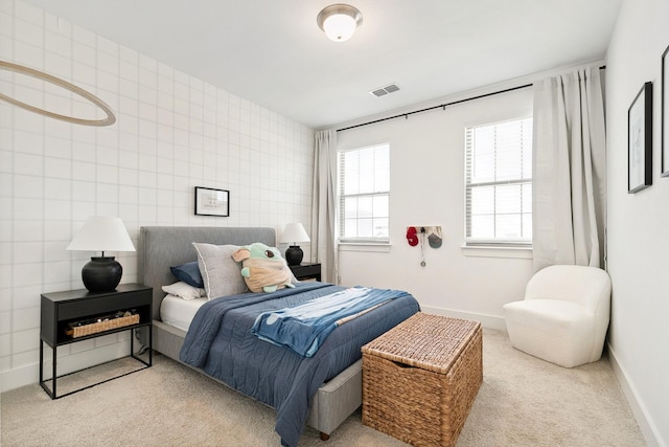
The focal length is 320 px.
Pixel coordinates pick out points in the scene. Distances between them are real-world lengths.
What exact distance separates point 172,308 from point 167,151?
4.98 feet

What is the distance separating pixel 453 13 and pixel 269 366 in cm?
274

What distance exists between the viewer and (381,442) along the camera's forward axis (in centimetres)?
171

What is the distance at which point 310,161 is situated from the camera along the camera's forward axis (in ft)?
16.4

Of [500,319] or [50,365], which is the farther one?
[500,319]

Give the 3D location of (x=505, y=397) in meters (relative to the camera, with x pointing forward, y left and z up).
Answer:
(2.15, -1.13, -1.15)

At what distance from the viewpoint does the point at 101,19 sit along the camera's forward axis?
250cm

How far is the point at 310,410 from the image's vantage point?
1.69 meters

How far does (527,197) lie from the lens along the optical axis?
3.48 meters

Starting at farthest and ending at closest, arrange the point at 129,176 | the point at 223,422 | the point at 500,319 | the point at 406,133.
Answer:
the point at 406,133, the point at 500,319, the point at 129,176, the point at 223,422

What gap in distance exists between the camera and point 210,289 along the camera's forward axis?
2.67 m

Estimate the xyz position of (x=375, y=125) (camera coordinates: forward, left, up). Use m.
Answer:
(4.52, -0.58, 1.37)

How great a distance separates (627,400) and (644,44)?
2.13 metres

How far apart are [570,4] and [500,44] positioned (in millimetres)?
547

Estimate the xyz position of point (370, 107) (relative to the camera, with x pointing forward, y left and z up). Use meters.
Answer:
(4.21, -0.47, 1.50)

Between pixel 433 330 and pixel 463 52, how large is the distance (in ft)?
7.97

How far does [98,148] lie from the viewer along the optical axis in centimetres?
269

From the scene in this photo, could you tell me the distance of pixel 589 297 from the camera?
268cm

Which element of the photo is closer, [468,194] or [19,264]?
[19,264]

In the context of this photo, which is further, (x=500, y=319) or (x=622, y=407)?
(x=500, y=319)

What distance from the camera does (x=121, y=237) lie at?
2.43m

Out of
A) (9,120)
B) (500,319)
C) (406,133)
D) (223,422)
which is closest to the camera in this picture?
(223,422)

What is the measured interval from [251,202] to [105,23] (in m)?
2.13
